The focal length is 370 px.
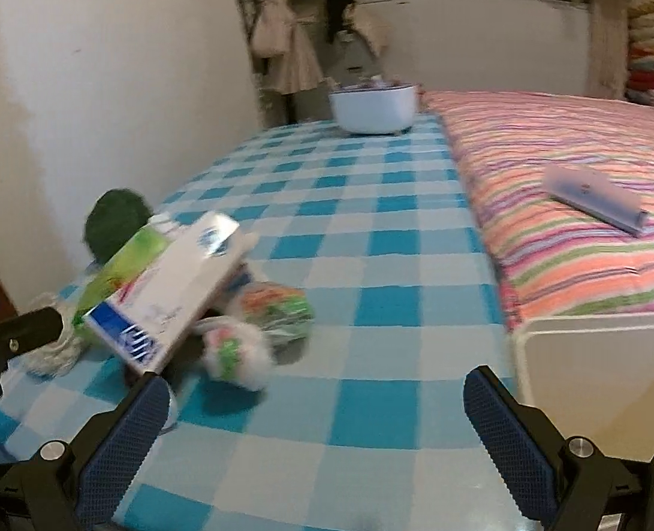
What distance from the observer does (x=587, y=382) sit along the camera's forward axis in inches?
8.72

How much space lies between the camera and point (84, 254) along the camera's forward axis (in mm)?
695

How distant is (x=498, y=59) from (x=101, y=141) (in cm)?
267.1

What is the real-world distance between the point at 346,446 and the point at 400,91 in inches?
30.34

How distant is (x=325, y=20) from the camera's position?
172.5 centimetres

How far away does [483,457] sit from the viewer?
180 mm

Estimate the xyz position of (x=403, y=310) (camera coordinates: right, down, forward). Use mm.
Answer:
(65, 38, 308)

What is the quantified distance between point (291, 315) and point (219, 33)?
146.6 centimetres

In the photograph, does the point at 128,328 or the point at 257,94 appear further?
the point at 257,94

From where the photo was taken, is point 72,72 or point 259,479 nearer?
point 259,479

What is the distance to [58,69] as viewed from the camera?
1.841 feet

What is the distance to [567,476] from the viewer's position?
57 mm

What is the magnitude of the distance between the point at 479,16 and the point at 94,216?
111.03 inches

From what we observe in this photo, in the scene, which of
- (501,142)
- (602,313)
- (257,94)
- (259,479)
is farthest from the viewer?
(257,94)

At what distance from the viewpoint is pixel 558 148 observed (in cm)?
61.7

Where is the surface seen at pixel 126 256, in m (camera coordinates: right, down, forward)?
(-0.170, -0.008, 0.282)

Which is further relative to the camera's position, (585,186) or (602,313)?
(585,186)

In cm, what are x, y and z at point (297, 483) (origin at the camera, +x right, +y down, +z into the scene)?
(-1.6, 12.7, 18.7)

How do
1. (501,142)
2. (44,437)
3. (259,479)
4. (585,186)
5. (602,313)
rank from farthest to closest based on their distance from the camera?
(501,142), (585,186), (602,313), (44,437), (259,479)

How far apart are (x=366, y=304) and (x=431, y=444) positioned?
0.488 feet

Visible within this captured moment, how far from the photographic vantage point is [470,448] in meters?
0.187

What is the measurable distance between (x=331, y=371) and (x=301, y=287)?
4.59 inches

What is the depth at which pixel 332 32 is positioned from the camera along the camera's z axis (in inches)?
67.79
